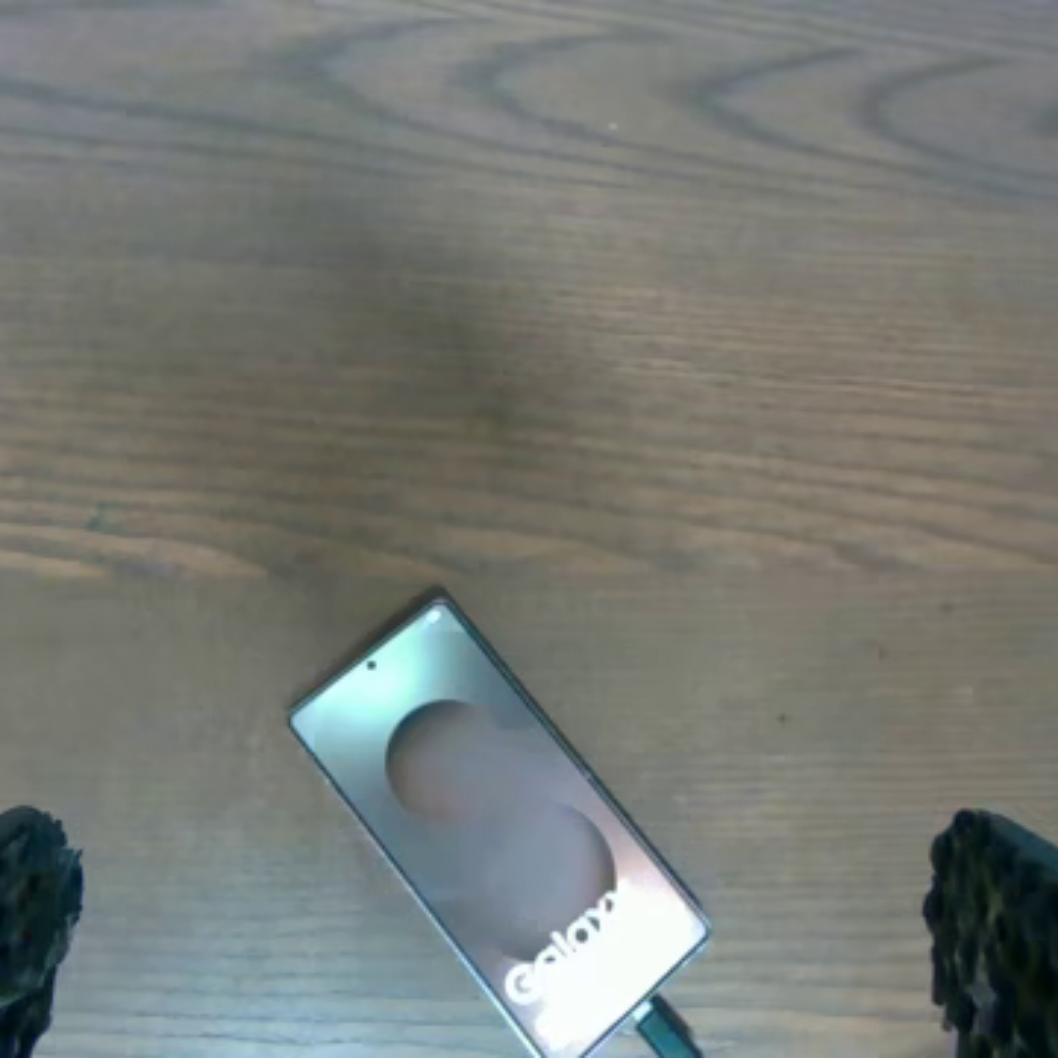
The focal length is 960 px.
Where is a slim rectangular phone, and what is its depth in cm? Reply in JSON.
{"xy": [501, 824], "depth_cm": 35.4}
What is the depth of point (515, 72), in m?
0.470
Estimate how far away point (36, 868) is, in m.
0.096
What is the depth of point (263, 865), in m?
0.347
